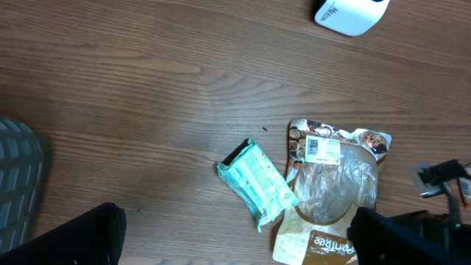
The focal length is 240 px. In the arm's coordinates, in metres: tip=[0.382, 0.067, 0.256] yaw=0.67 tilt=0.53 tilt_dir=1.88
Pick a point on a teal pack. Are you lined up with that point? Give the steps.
Teal pack: pixel (251, 175)
Where the gripper would land: (199, 162)
Gap right in the image ≈ 0.070 m
Gap up in the image ≈ -0.017 m
Image right, in the arm's axes = (cos(yaw), sin(yaw)) = (cos(0.67), sin(0.67)) = (0.784, 0.621)
Image up, in the arm's axes = (-sin(yaw), cos(yaw)) = (-0.621, 0.784)
Move = gap right * image right + gap up * image up = 0.070 * (0.784, 0.621) + (-0.017) * (-0.621, 0.784) = (0.065, 0.030) m
Target = tip + move = (0.382, 0.067) + (0.065, 0.030) = (0.447, 0.097) m
Length of the move = sqrt(0.065^2 + 0.030^2) = 0.072 m
Lined up (within 0.02 m)? 0.072 >= 0.02, so no
